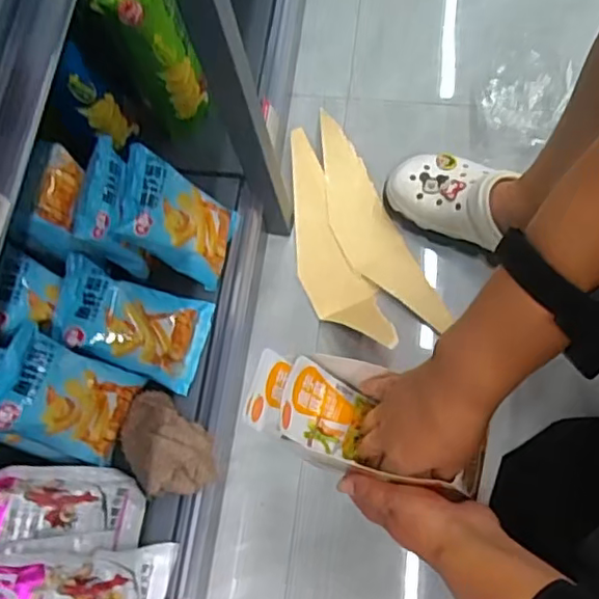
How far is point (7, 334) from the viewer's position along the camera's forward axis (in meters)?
0.590

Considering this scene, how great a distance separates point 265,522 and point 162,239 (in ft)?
1.089

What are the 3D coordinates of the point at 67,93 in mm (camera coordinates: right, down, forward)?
(-213, -192, 620)

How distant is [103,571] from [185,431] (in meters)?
0.136

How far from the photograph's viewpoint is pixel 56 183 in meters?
0.591

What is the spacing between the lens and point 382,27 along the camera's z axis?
3.083 ft

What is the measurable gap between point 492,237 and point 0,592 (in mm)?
593

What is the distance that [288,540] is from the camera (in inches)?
27.14

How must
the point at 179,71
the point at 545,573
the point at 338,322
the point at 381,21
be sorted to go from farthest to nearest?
the point at 381,21 > the point at 338,322 > the point at 179,71 > the point at 545,573

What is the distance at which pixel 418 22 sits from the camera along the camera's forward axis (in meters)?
0.941

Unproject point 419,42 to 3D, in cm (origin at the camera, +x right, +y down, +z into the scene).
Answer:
(18.9, -39.5, 95.8)

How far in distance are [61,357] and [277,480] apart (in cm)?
28.5

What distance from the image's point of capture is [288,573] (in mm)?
678

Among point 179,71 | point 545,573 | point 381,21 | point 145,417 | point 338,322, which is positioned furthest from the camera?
point 381,21

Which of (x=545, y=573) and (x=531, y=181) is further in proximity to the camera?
(x=531, y=181)

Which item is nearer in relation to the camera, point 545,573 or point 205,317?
point 545,573

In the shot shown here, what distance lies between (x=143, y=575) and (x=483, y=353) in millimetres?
386

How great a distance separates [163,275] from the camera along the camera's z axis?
2.218 feet

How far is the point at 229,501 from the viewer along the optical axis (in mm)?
702

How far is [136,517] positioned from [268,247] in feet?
1.214

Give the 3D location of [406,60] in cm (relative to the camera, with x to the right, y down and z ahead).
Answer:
(17.0, -37.0, 97.1)

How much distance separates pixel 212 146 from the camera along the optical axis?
0.755 m

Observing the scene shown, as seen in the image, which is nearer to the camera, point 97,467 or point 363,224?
point 97,467
